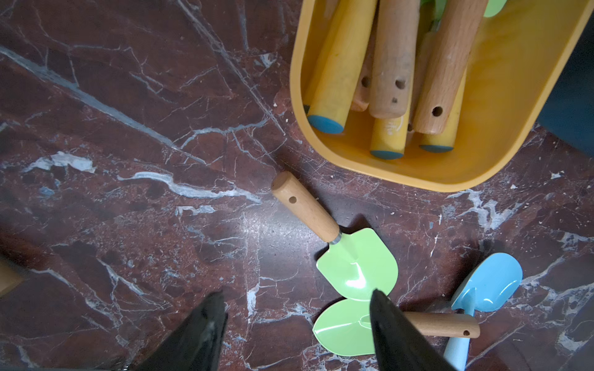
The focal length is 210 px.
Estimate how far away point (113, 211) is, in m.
0.19
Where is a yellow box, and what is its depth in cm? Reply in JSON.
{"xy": [524, 43], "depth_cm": 14.8}
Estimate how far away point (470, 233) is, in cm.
24.2
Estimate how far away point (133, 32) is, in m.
0.16
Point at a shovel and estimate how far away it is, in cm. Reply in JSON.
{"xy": [357, 266], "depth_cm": 22.8}
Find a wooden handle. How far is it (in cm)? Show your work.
Location: (289, 191)
Edges: (297, 216), (314, 198)
Size in the image = √((314 − 297)² + (216 − 198)²) = 25 px
Actual size ≈ 2.1 cm
Depth = focal length × actual size / size in the image = 210 × 2.1 / 25 = 17.6 cm
